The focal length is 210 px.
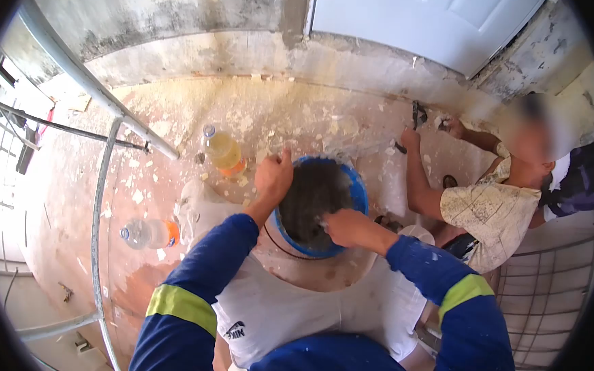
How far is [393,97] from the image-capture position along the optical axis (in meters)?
0.926

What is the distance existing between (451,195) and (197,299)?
1.935 ft

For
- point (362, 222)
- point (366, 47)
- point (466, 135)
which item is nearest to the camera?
point (362, 222)

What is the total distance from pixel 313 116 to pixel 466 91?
851mm

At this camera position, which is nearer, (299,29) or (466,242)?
(466,242)

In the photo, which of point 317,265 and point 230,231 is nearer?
point 230,231

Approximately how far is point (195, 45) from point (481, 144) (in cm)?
122.9

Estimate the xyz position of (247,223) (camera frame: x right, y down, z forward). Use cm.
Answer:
(-8.6, 6.7, 35.3)

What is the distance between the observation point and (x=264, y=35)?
64.6 centimetres

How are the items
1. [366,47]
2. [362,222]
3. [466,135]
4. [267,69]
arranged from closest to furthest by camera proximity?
[362,222] → [466,135] → [366,47] → [267,69]

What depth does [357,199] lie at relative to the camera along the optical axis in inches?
22.86

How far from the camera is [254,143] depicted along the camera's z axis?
0.840 metres

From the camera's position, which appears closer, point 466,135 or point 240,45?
point 466,135

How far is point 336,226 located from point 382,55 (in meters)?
0.727

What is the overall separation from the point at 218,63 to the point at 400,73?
0.839 m

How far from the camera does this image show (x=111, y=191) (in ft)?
2.408

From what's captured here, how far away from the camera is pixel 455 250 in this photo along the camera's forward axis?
0.457 m

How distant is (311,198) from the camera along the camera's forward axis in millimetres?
686

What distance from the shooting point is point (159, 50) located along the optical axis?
2.128 ft

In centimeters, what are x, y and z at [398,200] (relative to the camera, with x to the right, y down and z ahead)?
(44.1, 6.8, 83.1)

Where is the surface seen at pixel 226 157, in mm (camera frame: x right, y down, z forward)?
(-198, -78, 566)

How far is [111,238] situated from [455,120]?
1.578m

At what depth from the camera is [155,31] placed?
0.538 meters
